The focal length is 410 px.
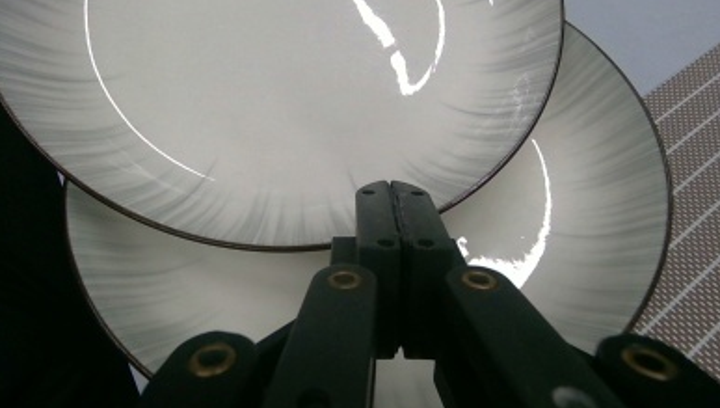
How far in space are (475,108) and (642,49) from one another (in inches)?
4.89

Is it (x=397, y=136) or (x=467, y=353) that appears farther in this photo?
(x=397, y=136)

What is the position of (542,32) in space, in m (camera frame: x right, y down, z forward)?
(0.059, -0.056, 0.132)

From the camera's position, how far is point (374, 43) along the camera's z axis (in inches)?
6.39

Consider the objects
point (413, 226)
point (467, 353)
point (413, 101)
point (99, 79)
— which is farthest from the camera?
point (413, 101)

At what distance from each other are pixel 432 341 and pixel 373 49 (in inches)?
4.82

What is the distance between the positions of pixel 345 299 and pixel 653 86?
0.196 metres

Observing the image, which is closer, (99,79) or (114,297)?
(114,297)

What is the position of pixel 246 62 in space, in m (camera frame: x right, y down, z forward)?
(-0.043, -0.053, 0.152)

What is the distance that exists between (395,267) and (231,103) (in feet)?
0.326

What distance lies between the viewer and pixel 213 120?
14.0 centimetres

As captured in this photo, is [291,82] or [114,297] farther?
[291,82]

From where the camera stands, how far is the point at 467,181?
122 millimetres

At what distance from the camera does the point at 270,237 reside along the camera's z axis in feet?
0.391

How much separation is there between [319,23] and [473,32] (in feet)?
0.199

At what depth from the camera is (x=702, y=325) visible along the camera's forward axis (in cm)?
13.1

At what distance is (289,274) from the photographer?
11.9 cm

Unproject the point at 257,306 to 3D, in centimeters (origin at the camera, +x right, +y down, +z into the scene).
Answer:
(-2.9, 2.9, 11.3)

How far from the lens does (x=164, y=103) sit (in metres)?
0.132

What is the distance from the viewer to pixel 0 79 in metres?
0.099

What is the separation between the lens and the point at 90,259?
101mm

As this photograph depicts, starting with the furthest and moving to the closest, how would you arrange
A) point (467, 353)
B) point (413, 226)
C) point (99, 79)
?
1. point (99, 79)
2. point (413, 226)
3. point (467, 353)

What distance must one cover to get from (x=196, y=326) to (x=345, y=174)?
66mm
